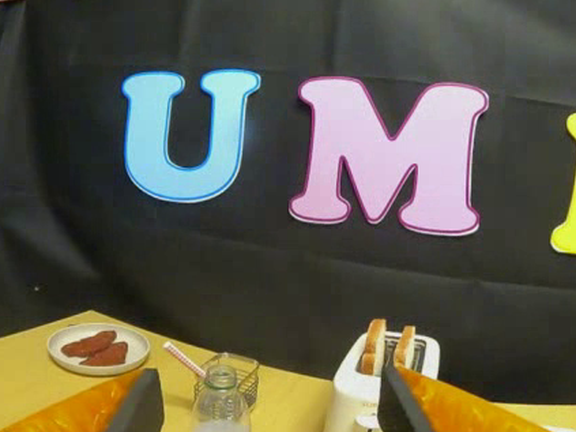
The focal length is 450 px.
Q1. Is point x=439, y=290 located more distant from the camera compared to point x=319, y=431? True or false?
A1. true

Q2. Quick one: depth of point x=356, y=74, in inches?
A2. Point x=356, y=74 is at a depth of 29.7 in.

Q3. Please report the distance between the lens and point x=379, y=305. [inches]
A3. The range from the camera to point x=379, y=305 is 30.3 in.

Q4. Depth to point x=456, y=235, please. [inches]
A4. Along the camera's viewing axis, point x=456, y=235 is 28.4 in out.

